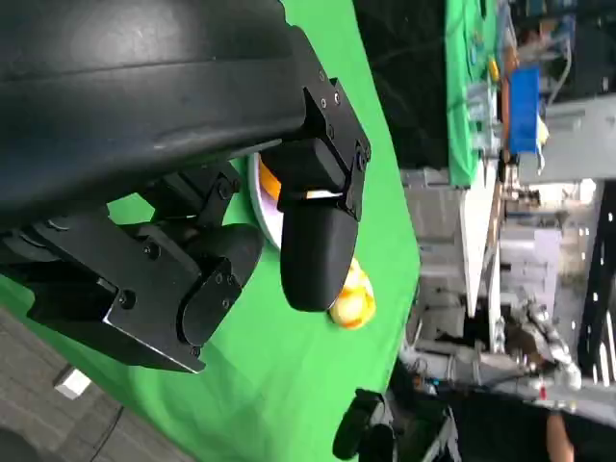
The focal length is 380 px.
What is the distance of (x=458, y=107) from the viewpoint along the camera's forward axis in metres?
0.993

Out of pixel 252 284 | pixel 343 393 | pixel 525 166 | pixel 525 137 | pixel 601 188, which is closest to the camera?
pixel 252 284

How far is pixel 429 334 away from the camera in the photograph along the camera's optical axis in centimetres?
324.5

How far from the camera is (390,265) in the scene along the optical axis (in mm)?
759

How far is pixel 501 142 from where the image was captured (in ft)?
3.839

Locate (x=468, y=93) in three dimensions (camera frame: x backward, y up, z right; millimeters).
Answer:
(-993, 367, 408)

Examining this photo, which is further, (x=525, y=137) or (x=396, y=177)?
(x=525, y=137)

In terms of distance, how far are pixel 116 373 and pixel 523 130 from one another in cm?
115.0

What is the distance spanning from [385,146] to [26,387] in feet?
3.166

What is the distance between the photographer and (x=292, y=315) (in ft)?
1.500

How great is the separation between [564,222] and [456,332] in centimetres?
224.3

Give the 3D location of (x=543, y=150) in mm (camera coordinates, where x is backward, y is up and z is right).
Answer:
(-1400, 306, 857)

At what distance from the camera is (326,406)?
1.754ft

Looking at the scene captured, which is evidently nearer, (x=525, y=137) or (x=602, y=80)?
(x=525, y=137)

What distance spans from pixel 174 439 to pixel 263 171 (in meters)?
0.247

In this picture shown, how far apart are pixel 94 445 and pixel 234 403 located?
0.896 meters

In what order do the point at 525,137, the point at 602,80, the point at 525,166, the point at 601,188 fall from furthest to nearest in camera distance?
1. the point at 601,188
2. the point at 602,80
3. the point at 525,166
4. the point at 525,137

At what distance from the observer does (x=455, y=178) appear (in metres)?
1.127

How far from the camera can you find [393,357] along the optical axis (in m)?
0.782

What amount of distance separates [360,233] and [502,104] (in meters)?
0.730

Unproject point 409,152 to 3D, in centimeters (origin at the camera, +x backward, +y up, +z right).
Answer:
(-113.7, 24.0, 28.8)

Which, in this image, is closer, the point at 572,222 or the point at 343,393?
the point at 343,393

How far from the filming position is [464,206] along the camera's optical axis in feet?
4.099
